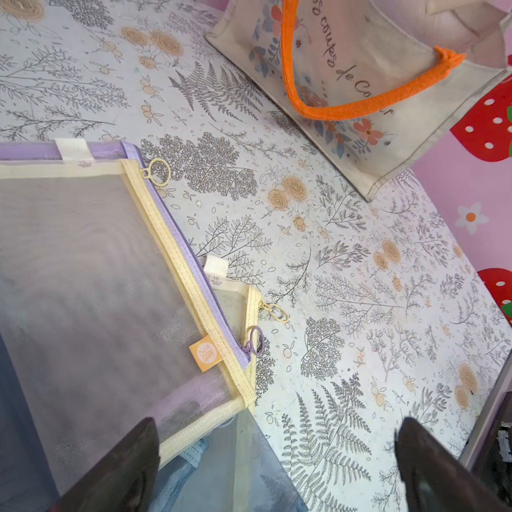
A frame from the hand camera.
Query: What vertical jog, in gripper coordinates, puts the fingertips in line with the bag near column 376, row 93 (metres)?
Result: up by 0.10 m
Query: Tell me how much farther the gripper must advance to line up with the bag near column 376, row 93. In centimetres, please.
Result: 29 cm
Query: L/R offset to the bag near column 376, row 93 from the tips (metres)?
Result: right by 0.10 m
